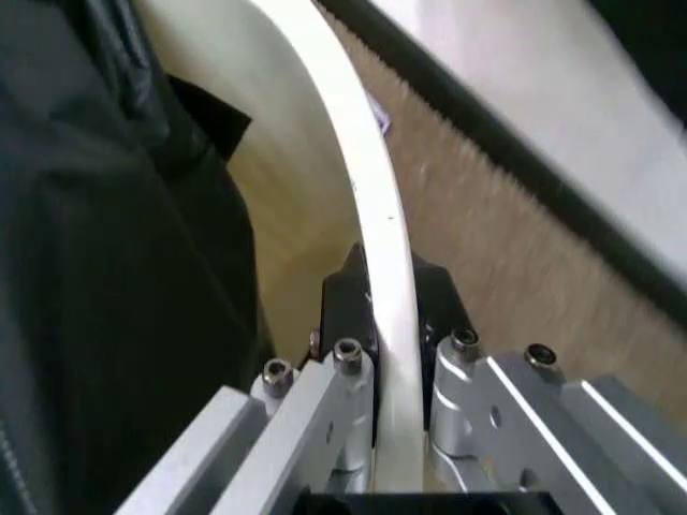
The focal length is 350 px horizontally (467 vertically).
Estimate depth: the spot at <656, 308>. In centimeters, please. Around 36cm.
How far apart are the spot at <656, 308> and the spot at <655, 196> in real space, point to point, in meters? Around 0.13m.
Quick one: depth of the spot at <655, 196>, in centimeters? Around 28cm.
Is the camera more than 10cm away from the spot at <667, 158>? Yes.
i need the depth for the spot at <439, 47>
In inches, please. Around 14in.
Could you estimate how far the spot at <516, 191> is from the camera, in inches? Around 16in.
